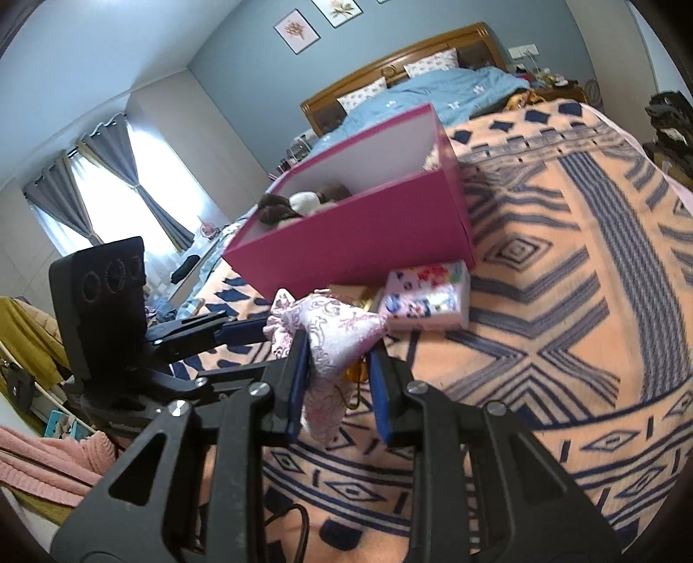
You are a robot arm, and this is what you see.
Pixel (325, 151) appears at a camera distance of 0.43 m.
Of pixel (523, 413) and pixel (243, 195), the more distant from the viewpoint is pixel (243, 195).
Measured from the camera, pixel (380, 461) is 0.15 m away.
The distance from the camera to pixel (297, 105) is 2.16 m.
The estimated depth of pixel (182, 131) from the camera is 2.09 m.
